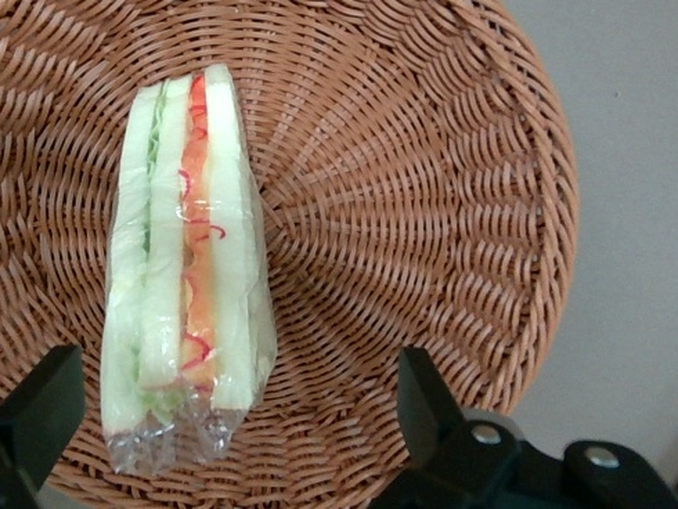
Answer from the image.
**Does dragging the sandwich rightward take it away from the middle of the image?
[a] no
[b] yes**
a

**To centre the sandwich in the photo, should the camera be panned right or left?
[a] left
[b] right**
a

